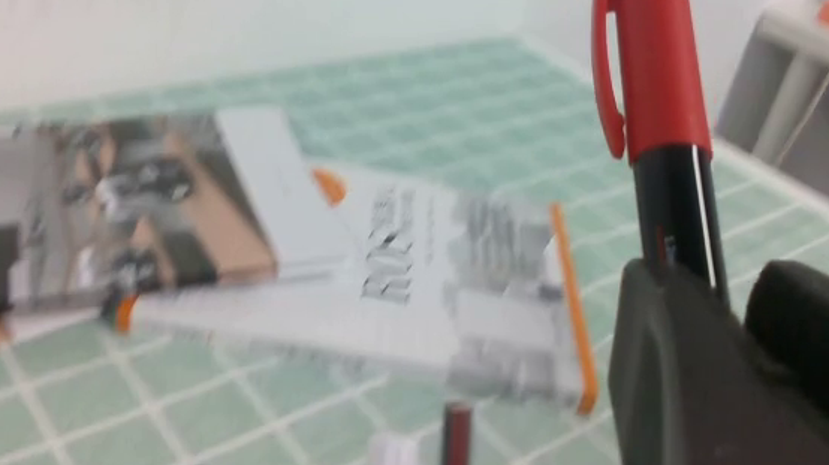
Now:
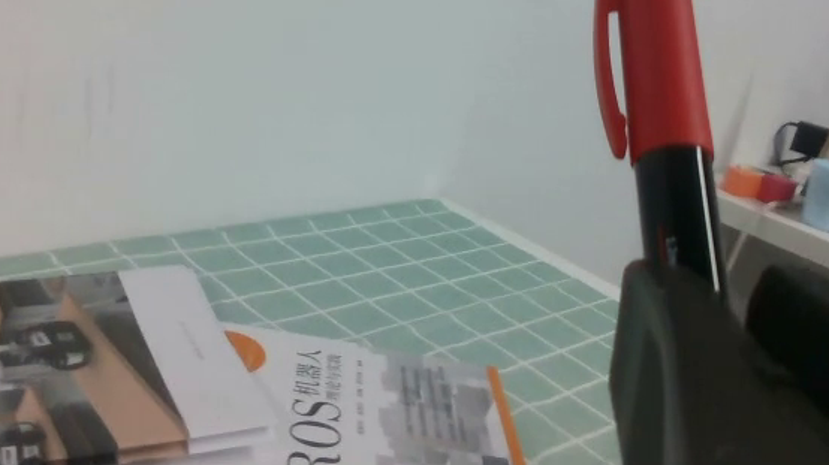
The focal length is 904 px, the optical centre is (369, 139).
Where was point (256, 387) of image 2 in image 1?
[337, 220]
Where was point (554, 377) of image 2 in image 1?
[614, 214]
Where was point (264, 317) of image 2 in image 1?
[347, 154]
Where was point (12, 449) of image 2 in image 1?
[130, 269]
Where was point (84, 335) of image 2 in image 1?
[188, 170]
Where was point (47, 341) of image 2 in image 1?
[155, 175]
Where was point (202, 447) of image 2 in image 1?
[290, 272]
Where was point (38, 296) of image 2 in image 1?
[145, 134]
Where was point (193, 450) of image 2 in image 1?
[282, 274]
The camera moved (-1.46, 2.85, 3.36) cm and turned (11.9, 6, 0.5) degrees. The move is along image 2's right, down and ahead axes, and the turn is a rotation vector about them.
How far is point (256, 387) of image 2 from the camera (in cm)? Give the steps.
Same point in image 1: (337, 220)
Lens distortion: small
Without the rotation = (337, 220) rotated by (-11.9, -6, -0.5) degrees = (239, 418)
Shift in y = 418 - 387 = 31 px
Pixels from centre = 418 - 139 = 279 px
Depth = (focal length * move down - pixels from centre * move ahead) / shift = (904 * 2.85 - 279 * 3.36) / 31 = (2576.4 - 937.44) / 31 = 1638.96 / 31 = 52.9 cm
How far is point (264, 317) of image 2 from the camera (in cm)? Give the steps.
Same point in image 1: (347, 154)
Lens distortion: small
Without the rotation = (347, 154) rotated by (-11.9, -6, -0.5) degrees = (251, 347)
Shift in y = 347 - 317 = 30 px
Pixels from centre = 347 - 139 = 208 px
Depth = (focal length * move down - pixels from centre * move ahead) / shift = (904 * 2.85 - 208 * 3.36) / 30 = (2576.4 - 698.88) / 30 = 1877.52 / 30 = 62.6 cm
